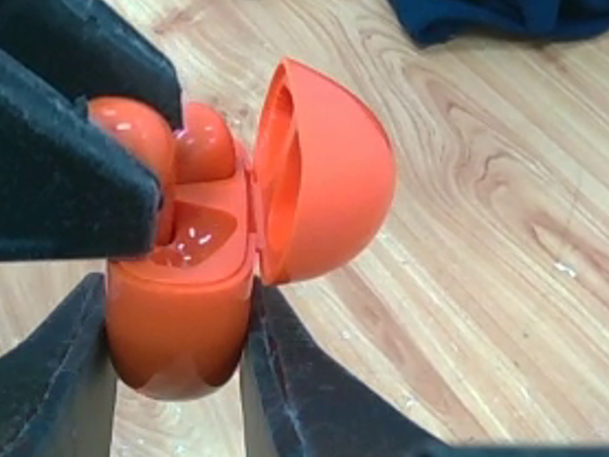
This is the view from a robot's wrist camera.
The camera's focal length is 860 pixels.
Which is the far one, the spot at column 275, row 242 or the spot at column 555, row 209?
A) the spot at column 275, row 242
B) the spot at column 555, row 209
B) the spot at column 555, row 209
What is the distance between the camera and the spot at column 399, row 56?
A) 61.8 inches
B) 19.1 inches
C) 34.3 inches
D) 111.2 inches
B) 19.1 inches
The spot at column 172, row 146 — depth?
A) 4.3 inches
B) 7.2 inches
A) 4.3 inches
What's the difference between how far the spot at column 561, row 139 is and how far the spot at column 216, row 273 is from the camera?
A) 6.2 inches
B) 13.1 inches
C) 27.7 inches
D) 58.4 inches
B) 13.1 inches
